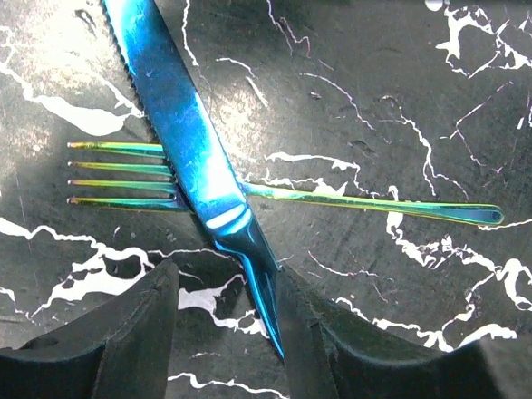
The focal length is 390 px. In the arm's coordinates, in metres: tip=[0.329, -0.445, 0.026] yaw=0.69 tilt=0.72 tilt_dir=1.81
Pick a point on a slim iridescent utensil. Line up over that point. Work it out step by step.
Slim iridescent utensil: pixel (466, 213)
Spot straight below the gripper: (217, 260)
Offset right in the image ≈ 0.134 m
Offset up in the image ≈ 0.010 m
Image right, in the arm's axes = (cos(yaw), sin(yaw)) = (cos(0.69), sin(0.69)) = (0.771, 0.637)
Image up, in the arm's axes = (-sin(yaw), cos(yaw)) = (-0.637, 0.771)
Move = offset right * image right + offset up * image up = 0.134 * (0.771, 0.637) + 0.010 * (-0.637, 0.771) = (0.097, 0.093) m
Target = tip + move = (0.329, -0.445) + (0.097, 0.093) = (0.426, -0.352) m
Length of the move = sqrt(0.097^2 + 0.093^2) = 0.134 m
Lined up before the move (within 0.02 m)? 0.134 >= 0.02, so no
